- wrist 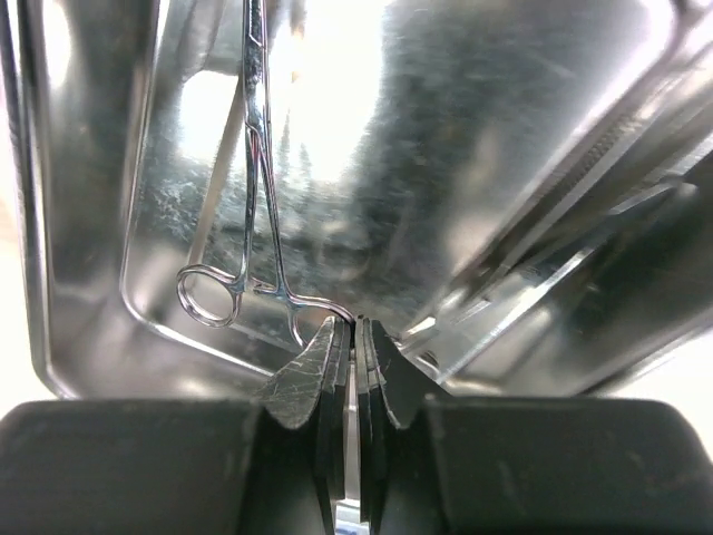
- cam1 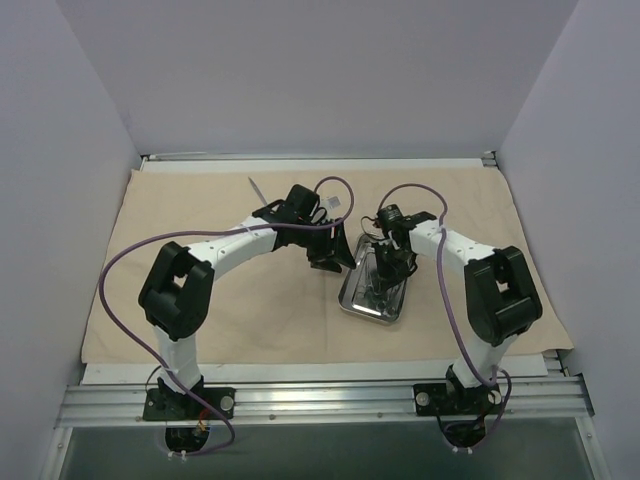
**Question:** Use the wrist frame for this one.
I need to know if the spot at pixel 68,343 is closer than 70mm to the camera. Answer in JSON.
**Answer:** {"answer": false}

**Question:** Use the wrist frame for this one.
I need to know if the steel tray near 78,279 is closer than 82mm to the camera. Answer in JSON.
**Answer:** {"answer": false}

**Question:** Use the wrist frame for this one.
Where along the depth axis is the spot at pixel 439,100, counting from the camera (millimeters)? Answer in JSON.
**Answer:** {"answer_mm": 116}

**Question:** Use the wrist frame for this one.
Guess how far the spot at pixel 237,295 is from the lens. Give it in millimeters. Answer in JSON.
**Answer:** {"answer_mm": 180}

